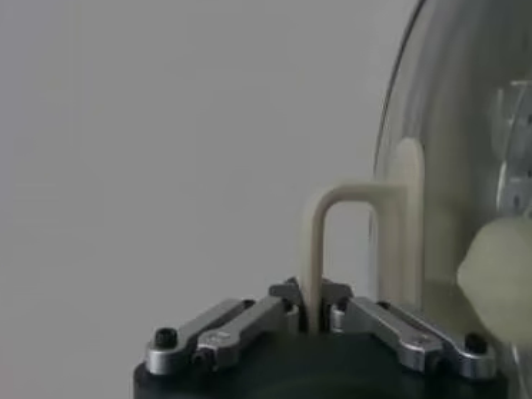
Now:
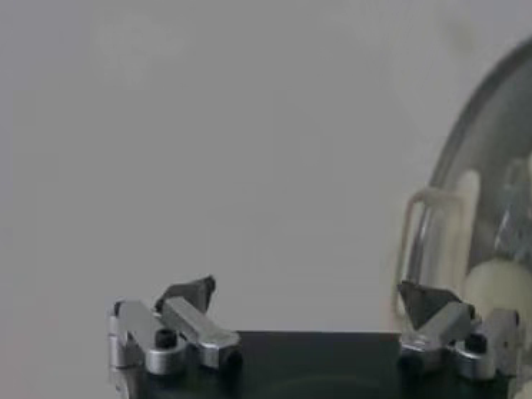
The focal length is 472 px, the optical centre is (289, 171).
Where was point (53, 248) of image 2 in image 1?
out of view
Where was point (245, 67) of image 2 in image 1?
[118, 27]
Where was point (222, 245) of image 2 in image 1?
[166, 255]
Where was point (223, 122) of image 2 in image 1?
[116, 106]
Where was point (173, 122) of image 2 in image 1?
[55, 126]
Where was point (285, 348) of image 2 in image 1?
on the gripper
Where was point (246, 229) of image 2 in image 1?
[188, 226]
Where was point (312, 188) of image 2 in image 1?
[251, 150]
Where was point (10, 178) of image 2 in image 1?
out of view
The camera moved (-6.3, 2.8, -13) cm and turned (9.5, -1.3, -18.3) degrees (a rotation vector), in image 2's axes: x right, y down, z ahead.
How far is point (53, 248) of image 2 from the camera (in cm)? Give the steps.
Match in image 1: out of view, so can't triangulate
Depth by eye ~ 58.6 cm
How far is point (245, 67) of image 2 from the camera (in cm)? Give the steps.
Match in image 1: (118, 27)
Lens distortion: small
Without the rotation = (118, 27) rotated by (-9.5, 1.3, 18.3) degrees = (176, 67)
Shift in x = 176 - 245 = -69 px
Pixels from centre = 176 - 289 = -113 px
Depth = (focal length * move right - pixels from centre * move ahead) / shift = (472 * (-6.3) - (-113) * (-13)) / (-69) = (-2973.6 - 1469) / (-69) = -4442.6 / (-69) = 64.4 cm
